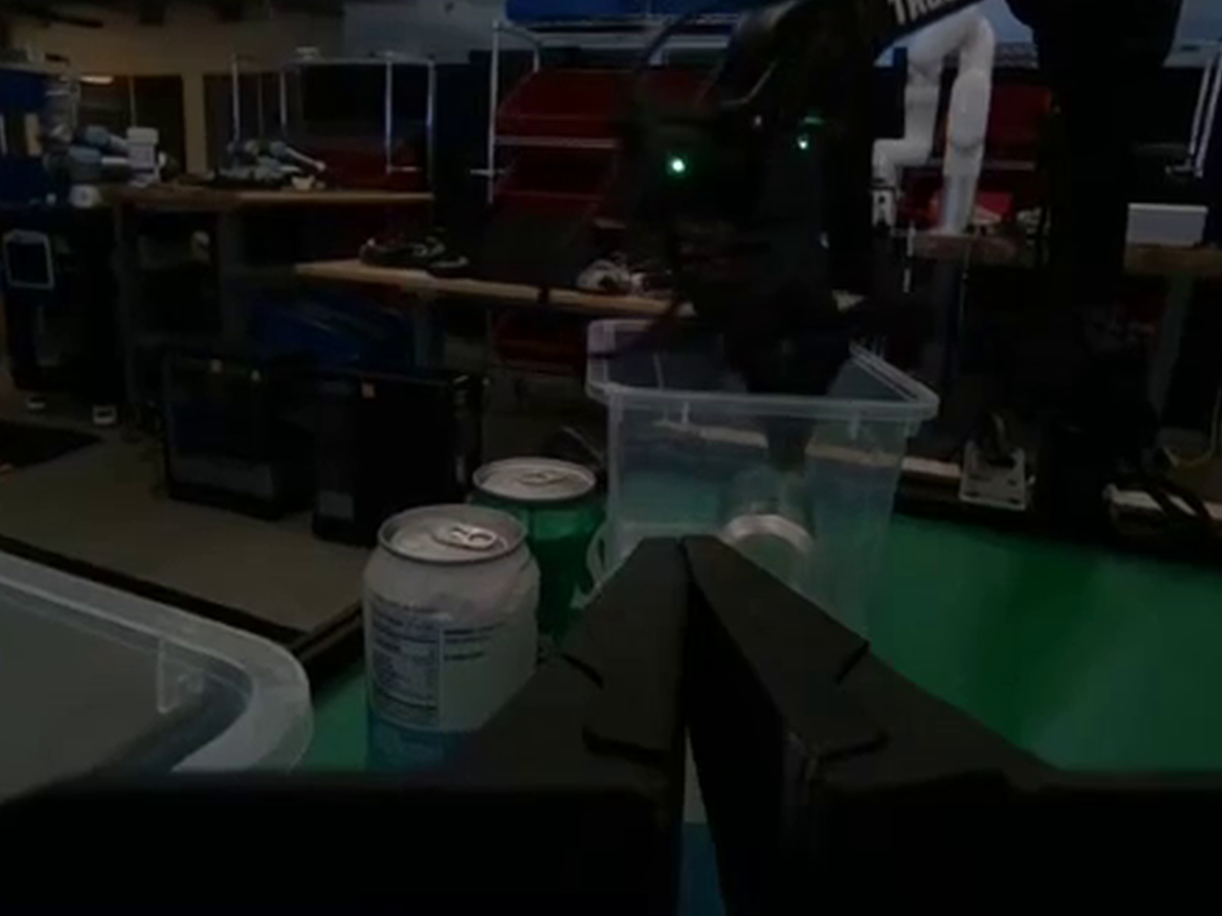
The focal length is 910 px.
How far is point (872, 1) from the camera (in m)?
0.528
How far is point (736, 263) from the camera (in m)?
0.513
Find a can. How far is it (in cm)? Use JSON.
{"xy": [449, 569], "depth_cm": 31.1}
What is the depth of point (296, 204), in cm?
351.5
